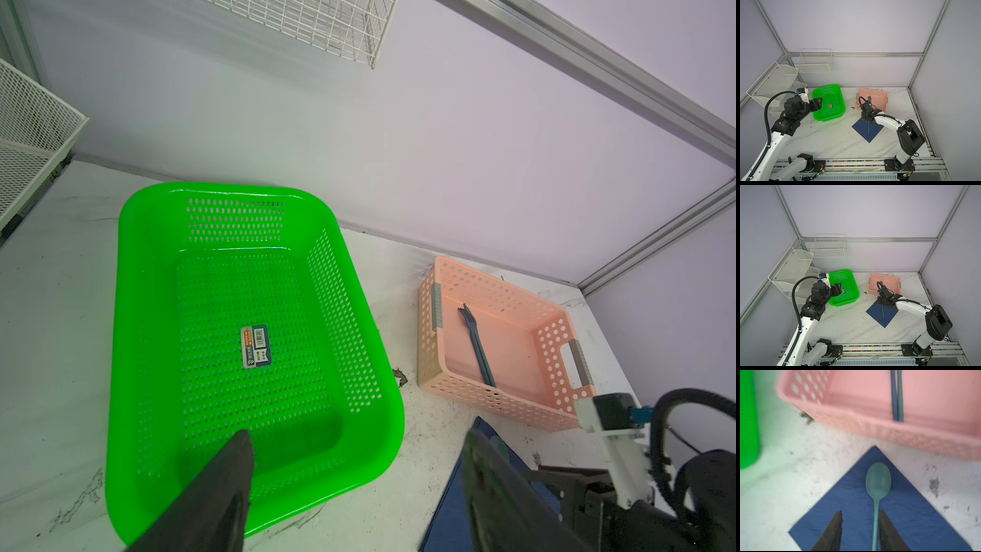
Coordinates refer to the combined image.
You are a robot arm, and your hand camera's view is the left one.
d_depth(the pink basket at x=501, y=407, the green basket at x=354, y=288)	7.2 centimeters
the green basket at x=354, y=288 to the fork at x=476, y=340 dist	29.1 centimeters
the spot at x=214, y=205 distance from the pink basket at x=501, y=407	50.4 centimeters
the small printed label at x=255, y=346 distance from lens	41.3 centimeters
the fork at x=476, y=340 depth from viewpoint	57.9 centimeters
